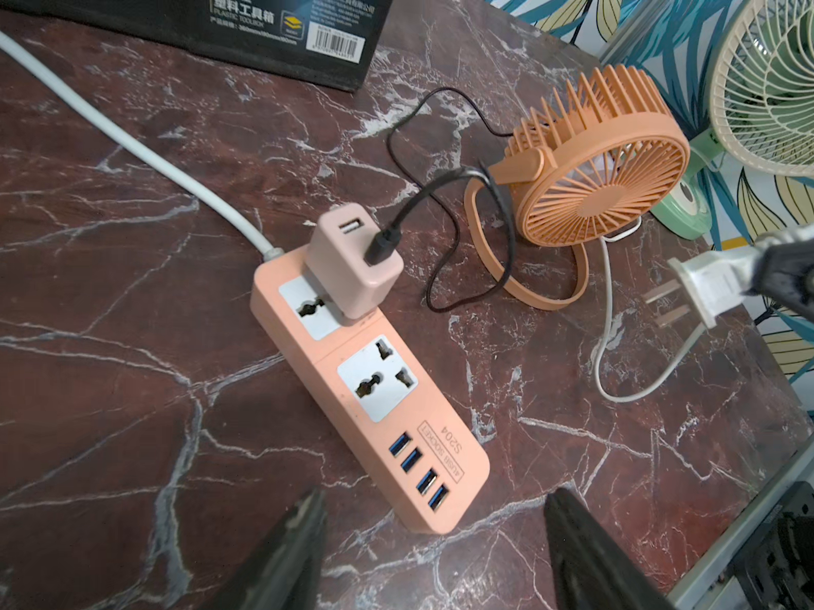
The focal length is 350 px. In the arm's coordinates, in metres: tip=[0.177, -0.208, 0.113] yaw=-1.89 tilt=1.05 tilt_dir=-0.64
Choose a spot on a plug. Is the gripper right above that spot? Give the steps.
Plug: pixel (358, 283)
Where the gripper would land: (333, 505)
Gap right in the image: about -0.018 m, after correcting for the viewing angle (in raw pixels, the point is right of the landing spot)
Gap up in the image: about 0.082 m
Image right, in the arm's axes = (cos(yaw), sin(yaw)) = (cos(-1.89), sin(-1.89)) = (-0.314, -0.949)
Image up, in the arm's axes = (-sin(yaw), cos(yaw)) = (0.949, -0.314)
Move = gap right * image right + gap up * image up = -0.018 * (-0.314, -0.949) + 0.082 * (0.949, -0.314) = (0.083, -0.009) m
Target = tip + move = (0.177, -0.208) + (0.083, -0.009) = (0.260, -0.217) m
Distance to move = sqrt(0.083^2 + (-0.009)^2) = 0.083 m
Lined up (within 0.02 m)? 0.083 >= 0.02, so no
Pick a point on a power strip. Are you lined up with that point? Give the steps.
Power strip: pixel (396, 420)
Where the gripper would land: (333, 505)
Gap right in the image: about 0.020 m
Gap up in the image: about 0.036 m
Image right, in the arm's axes = (cos(yaw), sin(yaw)) = (cos(-1.89), sin(-1.89)) = (-0.314, -0.949)
Image up, in the arm's axes = (-sin(yaw), cos(yaw)) = (0.949, -0.314)
Move = gap right * image right + gap up * image up = 0.020 * (-0.314, -0.949) + 0.036 * (0.949, -0.314) = (0.028, -0.030) m
Target = tip + move = (0.177, -0.208) + (0.028, -0.030) = (0.205, -0.238) m
Distance to move = sqrt(0.028^2 + (-0.030)^2) = 0.041 m
Lined up (within 0.02 m)? 0.041 >= 0.02, so no
